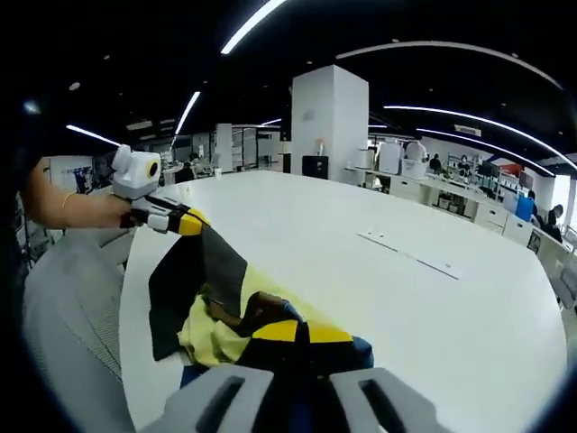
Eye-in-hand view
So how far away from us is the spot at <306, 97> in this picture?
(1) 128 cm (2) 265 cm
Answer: 2
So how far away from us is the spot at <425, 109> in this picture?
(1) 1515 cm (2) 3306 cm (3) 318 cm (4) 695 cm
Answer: 3
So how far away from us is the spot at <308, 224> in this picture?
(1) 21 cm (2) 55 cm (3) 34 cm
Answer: 2
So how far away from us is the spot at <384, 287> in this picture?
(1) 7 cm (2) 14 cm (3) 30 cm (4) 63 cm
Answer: 3
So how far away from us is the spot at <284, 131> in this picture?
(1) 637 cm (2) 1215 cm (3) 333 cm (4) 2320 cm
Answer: 3
